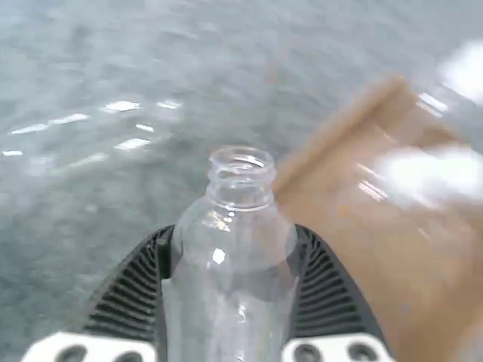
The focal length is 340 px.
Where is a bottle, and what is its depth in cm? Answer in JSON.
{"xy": [235, 252], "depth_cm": 11.5}
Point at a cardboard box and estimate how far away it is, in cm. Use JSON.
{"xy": [423, 293], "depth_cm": 26.6}
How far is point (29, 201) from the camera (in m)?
0.24
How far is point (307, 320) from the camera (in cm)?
8.8
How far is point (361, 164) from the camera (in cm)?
29.1
